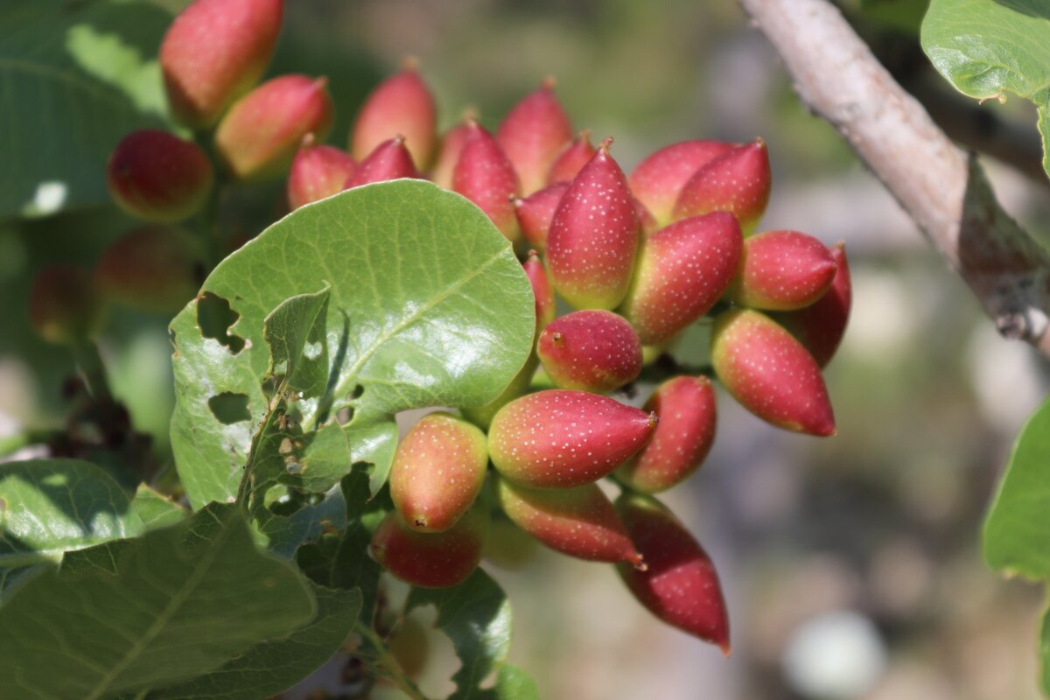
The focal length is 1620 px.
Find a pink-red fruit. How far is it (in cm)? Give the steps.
Position in the image: (563, 437)
Endpoints: (488, 446), (654, 427)
Size in pixels = sqrt((654 - 488)**2 + (446 - 427)**2) = 167 px
Physical size ~ 2.1 cm
Distance = focal length * physical size / size in pixels = 1620 * 2.1 / 167 = 20.4 cm
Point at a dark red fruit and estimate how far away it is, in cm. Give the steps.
Position in the image: (673, 571)
Endpoints: (625, 493), (724, 653)
Size in pixels = sqrt((724 - 625)**2 + (653 - 493)**2) = 188 px
Physical size ~ 2.6 cm
Distance = focal length * physical size / size in pixels = 1620 * 2.6 / 188 = 22.4 cm
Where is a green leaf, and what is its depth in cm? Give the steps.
Position in the image: (376, 325)
Endpoints: (174, 412), (511, 252)
Size in pixels = sqrt((511 - 174)**2 + (412 - 252)**2) = 373 px
Physical size ~ 4.8 cm
Distance = focal length * physical size / size in pixels = 1620 * 4.8 / 373 = 20.8 cm
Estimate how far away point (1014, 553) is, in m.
0.206
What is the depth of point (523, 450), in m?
0.204
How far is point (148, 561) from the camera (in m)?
0.177
